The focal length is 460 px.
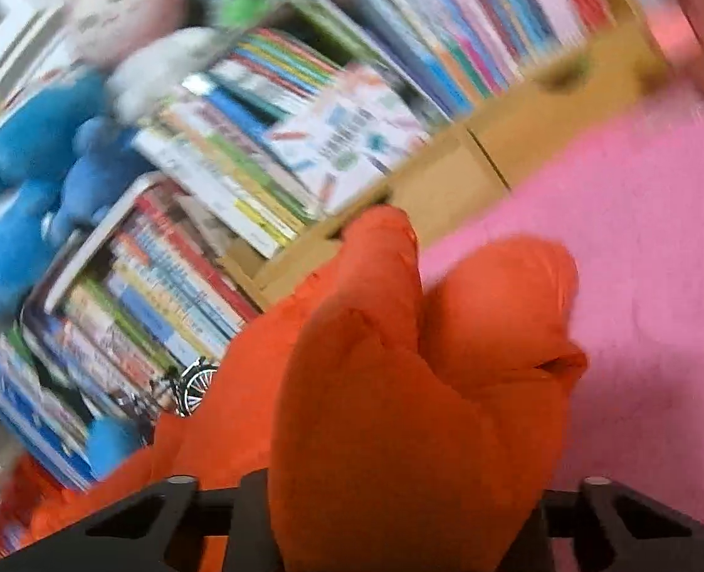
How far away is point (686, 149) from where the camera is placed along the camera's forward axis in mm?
266

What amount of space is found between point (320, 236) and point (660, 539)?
38.6 centimetres

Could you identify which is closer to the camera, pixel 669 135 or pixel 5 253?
pixel 669 135

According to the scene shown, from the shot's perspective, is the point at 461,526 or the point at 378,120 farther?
the point at 378,120

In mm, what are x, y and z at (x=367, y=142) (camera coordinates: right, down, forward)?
(12, -125, 399)

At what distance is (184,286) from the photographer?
18.42 inches

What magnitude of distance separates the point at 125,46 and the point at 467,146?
1.314 feet

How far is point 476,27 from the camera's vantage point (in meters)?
0.389

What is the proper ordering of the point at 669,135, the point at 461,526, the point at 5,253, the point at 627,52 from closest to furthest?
1. the point at 461,526
2. the point at 669,135
3. the point at 627,52
4. the point at 5,253

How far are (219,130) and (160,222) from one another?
0.115 metres

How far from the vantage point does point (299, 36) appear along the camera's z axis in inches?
16.95

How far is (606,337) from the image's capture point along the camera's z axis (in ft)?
0.645

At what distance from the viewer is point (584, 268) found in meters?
0.251

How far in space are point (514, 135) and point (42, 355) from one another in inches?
21.54

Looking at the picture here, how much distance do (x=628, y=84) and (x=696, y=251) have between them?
0.267 m

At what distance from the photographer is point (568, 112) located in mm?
381

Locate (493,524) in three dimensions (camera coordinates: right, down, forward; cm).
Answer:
(2.0, 3.4, 5.9)

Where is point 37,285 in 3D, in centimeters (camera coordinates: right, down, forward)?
(-34.9, -1.1, 43.9)

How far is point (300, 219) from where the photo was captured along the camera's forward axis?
48.3 centimetres

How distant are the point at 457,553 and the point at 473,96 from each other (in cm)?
42.0

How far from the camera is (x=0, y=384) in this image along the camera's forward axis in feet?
1.437

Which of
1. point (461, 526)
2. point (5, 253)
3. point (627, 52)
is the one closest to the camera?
point (461, 526)

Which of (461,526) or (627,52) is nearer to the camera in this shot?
(461,526)
